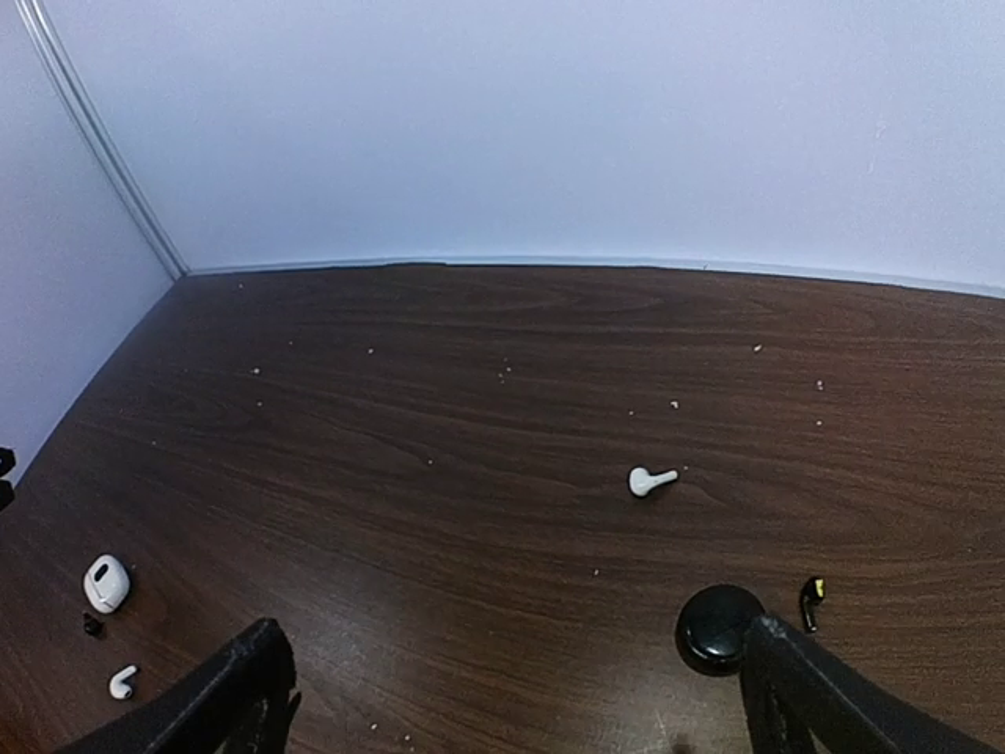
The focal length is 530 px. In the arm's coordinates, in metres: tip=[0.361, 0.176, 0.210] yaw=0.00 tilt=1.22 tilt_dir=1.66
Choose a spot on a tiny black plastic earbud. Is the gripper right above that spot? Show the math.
Tiny black plastic earbud: at (811, 596)
Spot straight below the gripper: (607, 746)
Offset right in the picture: about 0.124 m
Offset up in the picture: about 0.063 m
Picture right, in the arm's axes = (cos(yaw), sin(yaw)) = (cos(0.00), sin(0.00)) = (1.000, 0.000)
Picture up, in the arm's axes = (-sin(yaw), cos(yaw)) = (0.000, 1.000)
Move = offset right * picture right + offset up * picture up = 0.124 * (1.000, 0.000) + 0.063 * (0.000, 1.000) = (0.124, 0.063) m
Goal = tip + move = (0.361, 0.176) + (0.124, 0.063) = (0.485, 0.239) m
Length of the move = sqrt(0.124^2 + 0.063^2) = 0.139 m
Lined up (within 0.02 m)? 0.139 >= 0.02, so no
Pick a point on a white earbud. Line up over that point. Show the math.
White earbud: at (644, 483)
Spot straight below the gripper: (607, 746)
Offset right in the picture: about 0.039 m
Offset up in the picture: about 0.156 m
Picture right, in the arm's axes = (cos(yaw), sin(yaw)) = (cos(0.00), sin(0.00)) = (1.000, 0.000)
Picture up, in the arm's axes = (-sin(yaw), cos(yaw)) = (0.000, 1.000)
Move = offset right * picture right + offset up * picture up = 0.039 * (1.000, 0.000) + 0.156 * (0.000, 1.000) = (0.039, 0.156) m
Goal = tip + move = (0.361, 0.176) + (0.039, 0.156) = (0.400, 0.332) m
Length of the move = sqrt(0.039^2 + 0.156^2) = 0.161 m
Lined up already (within 0.02 m)? 0.161 >= 0.02, so no
